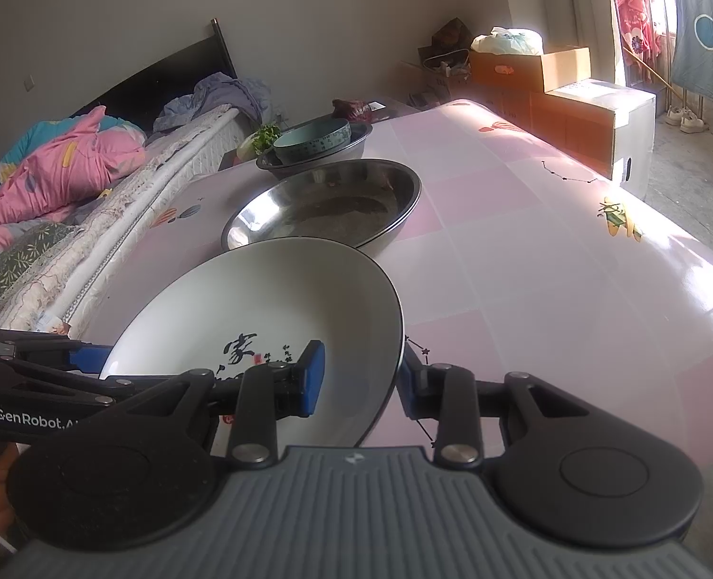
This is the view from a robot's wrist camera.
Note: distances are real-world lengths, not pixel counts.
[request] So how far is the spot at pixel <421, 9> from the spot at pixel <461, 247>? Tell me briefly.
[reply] About 193.9 cm, straight-line.
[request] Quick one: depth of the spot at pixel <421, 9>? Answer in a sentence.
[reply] I'd estimate 148.7 cm.
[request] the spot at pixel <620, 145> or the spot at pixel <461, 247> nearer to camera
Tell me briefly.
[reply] The spot at pixel <461, 247>.
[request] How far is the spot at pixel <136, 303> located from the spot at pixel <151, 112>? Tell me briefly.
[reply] About 189.1 cm apart.
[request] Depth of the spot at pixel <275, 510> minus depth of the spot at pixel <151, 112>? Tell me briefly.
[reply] Estimated -158.7 cm.
